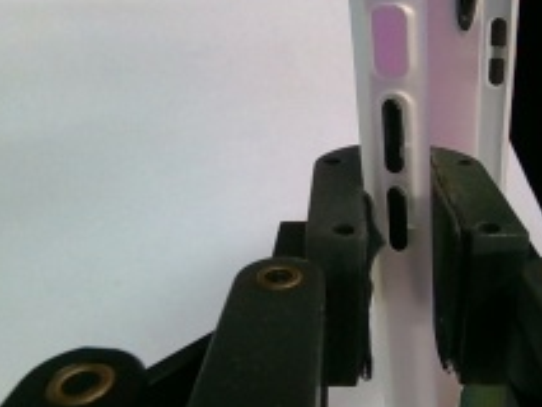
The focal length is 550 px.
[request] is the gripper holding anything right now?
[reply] yes, it has a pale, silvery-white piece with rounded slots in it between its jaws.
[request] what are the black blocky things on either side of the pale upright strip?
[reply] they look like the gripper's own jaws.
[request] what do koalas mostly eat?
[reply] koalas mostly eat eucalyptus leaves.
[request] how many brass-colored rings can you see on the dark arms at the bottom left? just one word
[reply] two
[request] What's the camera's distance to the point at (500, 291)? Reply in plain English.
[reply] The point at (500, 291) is at a depth of 79 millimetres.
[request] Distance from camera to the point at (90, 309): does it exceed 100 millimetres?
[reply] Yes.
